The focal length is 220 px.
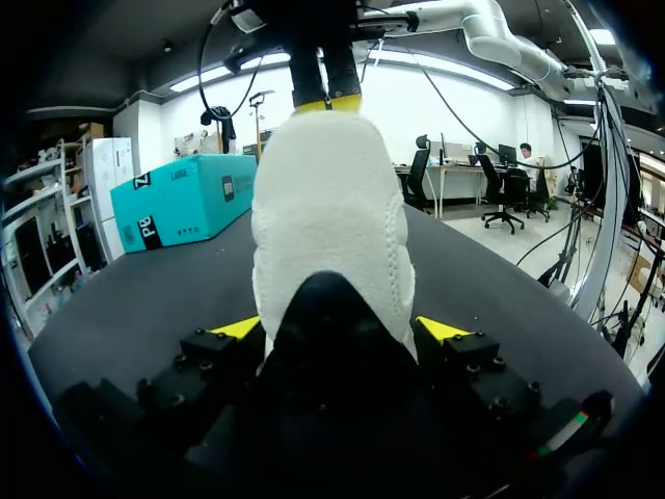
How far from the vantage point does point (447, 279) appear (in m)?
0.181

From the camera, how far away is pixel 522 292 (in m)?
0.139

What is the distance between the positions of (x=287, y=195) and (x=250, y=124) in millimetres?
3320

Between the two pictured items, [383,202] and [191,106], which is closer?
[383,202]

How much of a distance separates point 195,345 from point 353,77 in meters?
0.159

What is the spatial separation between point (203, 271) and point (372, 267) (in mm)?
248

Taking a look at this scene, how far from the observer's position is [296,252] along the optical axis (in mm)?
62

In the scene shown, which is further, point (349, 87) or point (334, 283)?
point (349, 87)

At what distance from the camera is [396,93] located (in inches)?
106.88

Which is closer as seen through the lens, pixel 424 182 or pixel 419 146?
pixel 419 146

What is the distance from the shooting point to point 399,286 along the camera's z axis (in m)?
0.065

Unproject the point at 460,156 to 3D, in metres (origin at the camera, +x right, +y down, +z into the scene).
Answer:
(2.121, -1.513, 3.118)

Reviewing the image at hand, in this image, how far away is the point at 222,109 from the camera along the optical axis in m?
2.016

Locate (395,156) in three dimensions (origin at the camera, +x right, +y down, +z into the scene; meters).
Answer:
(0.883, -1.342, 3.074)

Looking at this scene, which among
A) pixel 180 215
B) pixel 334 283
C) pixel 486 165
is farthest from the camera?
pixel 486 165

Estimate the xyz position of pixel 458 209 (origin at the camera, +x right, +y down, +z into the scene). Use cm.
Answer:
(200.7, -58.0, 320.3)

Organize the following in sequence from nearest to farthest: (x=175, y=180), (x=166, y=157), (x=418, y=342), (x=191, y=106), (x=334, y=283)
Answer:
(x=334, y=283)
(x=418, y=342)
(x=175, y=180)
(x=191, y=106)
(x=166, y=157)

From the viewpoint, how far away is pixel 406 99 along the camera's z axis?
2757 millimetres

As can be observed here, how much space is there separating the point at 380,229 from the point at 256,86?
11.982ft

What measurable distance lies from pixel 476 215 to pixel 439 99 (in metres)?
2.023

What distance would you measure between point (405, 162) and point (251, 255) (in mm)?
3328

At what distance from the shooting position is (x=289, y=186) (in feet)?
0.201

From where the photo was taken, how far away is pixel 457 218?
107.91 inches
